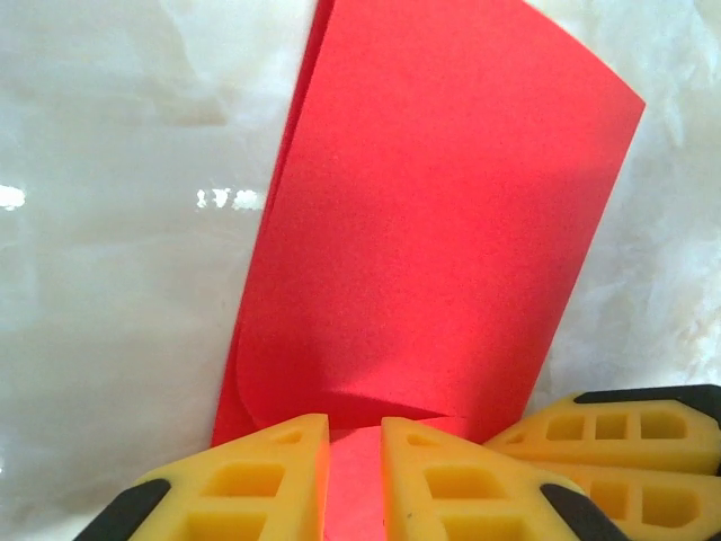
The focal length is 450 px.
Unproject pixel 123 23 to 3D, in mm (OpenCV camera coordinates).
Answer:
(-38, -41, 72)

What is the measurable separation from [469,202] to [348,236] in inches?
1.37

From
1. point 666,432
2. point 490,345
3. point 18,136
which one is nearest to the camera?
point 18,136

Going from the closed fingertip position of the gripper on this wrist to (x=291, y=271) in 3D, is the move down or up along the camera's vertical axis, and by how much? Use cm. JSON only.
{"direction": "up", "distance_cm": 3.5}

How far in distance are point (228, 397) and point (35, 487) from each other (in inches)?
1.46

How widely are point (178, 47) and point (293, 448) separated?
0.071 meters

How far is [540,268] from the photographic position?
0.130m

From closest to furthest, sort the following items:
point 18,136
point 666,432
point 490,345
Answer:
1. point 18,136
2. point 666,432
3. point 490,345

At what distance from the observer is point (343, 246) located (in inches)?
3.90

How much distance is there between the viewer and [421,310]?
113mm

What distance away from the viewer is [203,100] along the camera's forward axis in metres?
0.080

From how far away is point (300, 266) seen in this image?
0.096m

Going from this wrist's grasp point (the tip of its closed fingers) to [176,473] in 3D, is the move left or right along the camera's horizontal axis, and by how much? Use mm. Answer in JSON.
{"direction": "left", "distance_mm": 27}

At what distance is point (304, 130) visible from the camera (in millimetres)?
89

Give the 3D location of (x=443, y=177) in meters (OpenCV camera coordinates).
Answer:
(0.022, -0.023, 0.107)

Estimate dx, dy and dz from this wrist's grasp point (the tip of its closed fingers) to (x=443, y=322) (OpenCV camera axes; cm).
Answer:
(2.3, -2.1, 2.4)

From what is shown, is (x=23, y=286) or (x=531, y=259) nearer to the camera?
(x=23, y=286)

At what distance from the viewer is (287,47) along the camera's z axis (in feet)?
0.277

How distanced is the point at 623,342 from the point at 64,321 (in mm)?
171

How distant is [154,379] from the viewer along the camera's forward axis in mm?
87

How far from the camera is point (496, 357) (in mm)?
130

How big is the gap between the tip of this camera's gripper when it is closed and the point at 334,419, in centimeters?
1.5

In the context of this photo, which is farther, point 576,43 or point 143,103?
point 576,43

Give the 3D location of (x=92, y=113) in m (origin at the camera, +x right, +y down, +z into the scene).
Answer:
(-0.043, -0.027, 0.073)

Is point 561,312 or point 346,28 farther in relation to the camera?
point 561,312

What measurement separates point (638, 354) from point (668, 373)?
2.8 centimetres

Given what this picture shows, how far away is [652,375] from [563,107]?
0.390 ft
